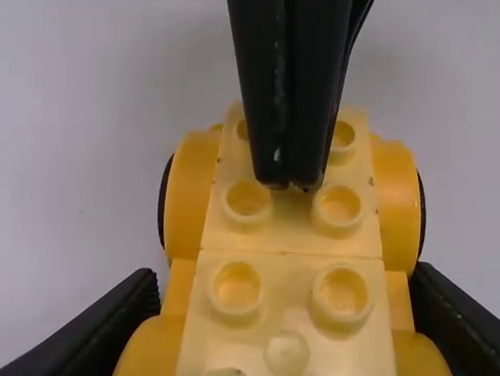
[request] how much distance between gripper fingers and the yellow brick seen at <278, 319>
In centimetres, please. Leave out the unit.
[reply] 3.6
